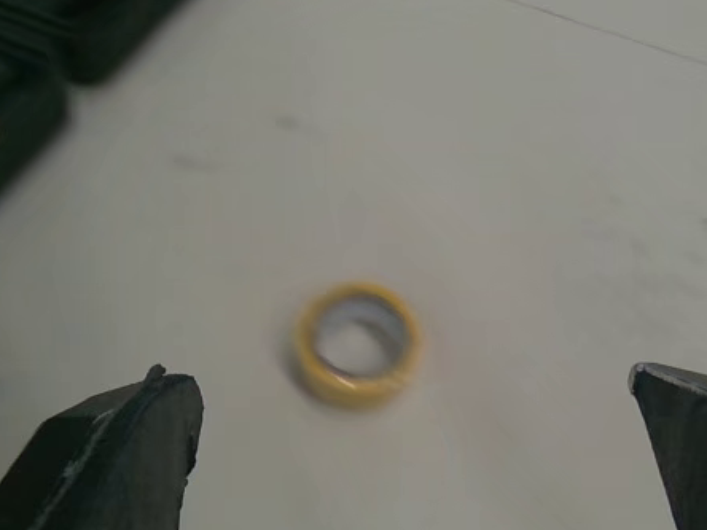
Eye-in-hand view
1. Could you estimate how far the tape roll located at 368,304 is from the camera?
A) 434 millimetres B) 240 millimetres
B) 240 millimetres
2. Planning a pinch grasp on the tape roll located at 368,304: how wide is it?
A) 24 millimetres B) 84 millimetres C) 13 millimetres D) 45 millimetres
D) 45 millimetres
